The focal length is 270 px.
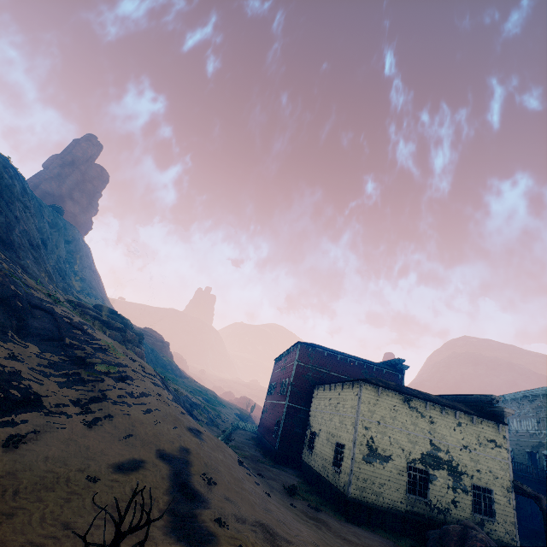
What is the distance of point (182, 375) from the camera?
64938mm

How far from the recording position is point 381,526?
14656 millimetres

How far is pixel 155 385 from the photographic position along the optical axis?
19.0 m

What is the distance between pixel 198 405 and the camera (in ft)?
130

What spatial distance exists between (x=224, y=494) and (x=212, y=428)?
2588 cm

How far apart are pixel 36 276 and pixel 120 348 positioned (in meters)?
12.6

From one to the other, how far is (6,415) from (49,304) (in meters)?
10.9

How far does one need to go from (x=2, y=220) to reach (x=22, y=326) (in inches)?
742

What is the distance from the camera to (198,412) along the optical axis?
120ft

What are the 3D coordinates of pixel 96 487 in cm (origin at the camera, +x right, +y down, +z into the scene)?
(-567, 684, 874)

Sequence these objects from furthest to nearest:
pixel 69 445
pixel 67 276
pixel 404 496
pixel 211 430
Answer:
pixel 67 276
pixel 211 430
pixel 404 496
pixel 69 445

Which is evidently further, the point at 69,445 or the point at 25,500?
the point at 69,445

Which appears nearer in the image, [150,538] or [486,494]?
[150,538]

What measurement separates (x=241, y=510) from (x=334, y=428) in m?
10.6

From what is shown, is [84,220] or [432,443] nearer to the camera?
[432,443]

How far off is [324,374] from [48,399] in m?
22.9

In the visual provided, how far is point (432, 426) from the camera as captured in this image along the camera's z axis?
17.1 metres

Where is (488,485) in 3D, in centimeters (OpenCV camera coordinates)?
(1275, 1254, 1622)

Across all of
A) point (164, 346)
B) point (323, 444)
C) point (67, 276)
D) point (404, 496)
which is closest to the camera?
point (404, 496)

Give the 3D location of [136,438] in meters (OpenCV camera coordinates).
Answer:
(-6.20, 7.47, 12.35)

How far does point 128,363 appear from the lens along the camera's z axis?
1931cm

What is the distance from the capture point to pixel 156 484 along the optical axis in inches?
393

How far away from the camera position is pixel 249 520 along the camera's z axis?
995 cm
